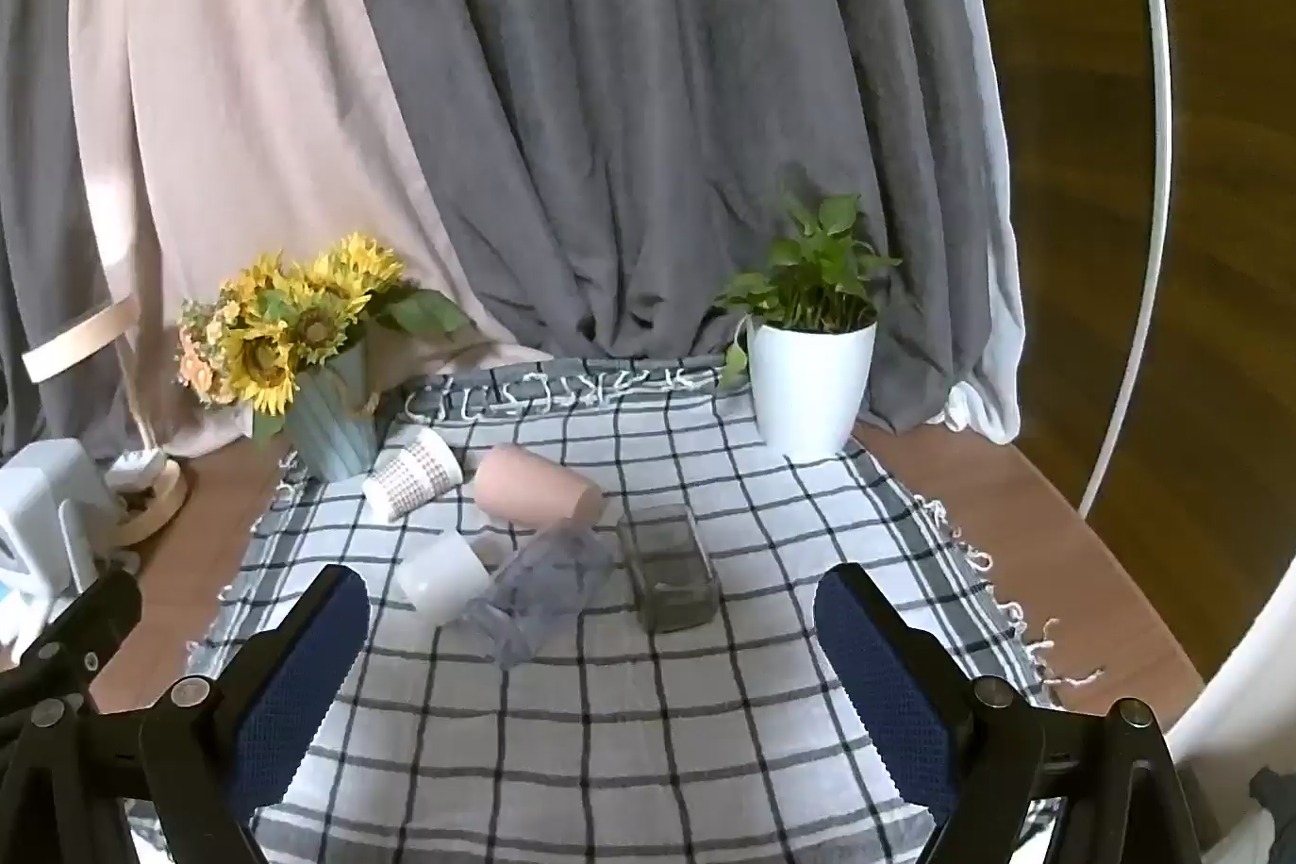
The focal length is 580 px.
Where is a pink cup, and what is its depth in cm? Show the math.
Location: (522, 489)
Endpoints: (476, 472), (602, 510)
Span in the image = √((602 − 476)² + (510 − 472)²) = 132 px
Physical span ≈ 12.4 cm
Distance from the camera = focal length × physical span / span in the image = 580 × 12.4 / 132 = 54.5 cm
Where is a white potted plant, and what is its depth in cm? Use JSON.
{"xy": [809, 309], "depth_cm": 55.7}
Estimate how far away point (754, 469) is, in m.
0.602
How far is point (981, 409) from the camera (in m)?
0.601
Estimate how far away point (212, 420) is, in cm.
79.1
